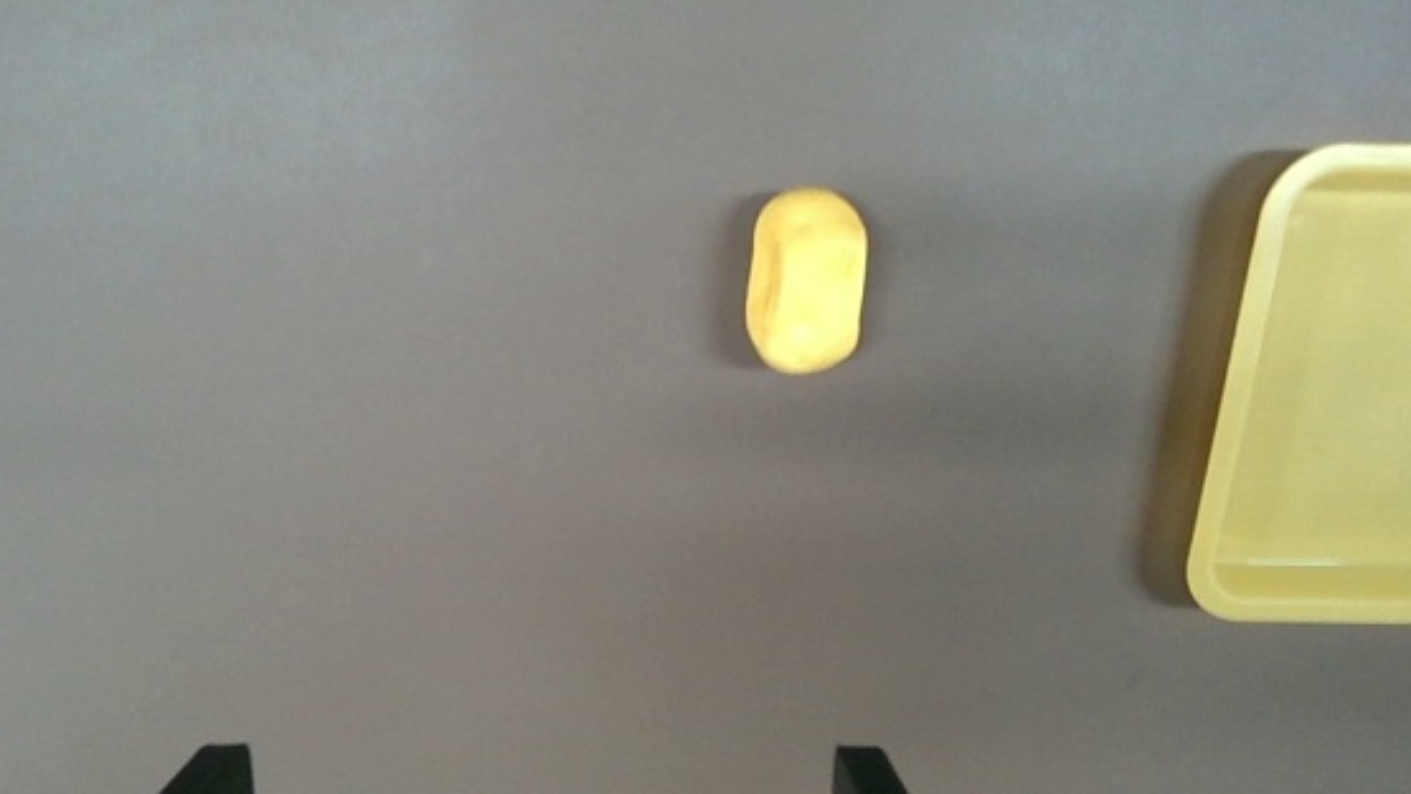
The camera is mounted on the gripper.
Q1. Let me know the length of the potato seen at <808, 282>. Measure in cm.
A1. About 9.1cm.

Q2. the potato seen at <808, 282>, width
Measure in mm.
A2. That'd be about 56mm.

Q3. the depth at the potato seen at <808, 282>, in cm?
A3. Depth: 47.1cm.

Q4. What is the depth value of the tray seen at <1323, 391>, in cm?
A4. Maybe 52.9cm.

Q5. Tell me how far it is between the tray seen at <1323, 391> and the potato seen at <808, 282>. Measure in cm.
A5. About 30.2cm apart.

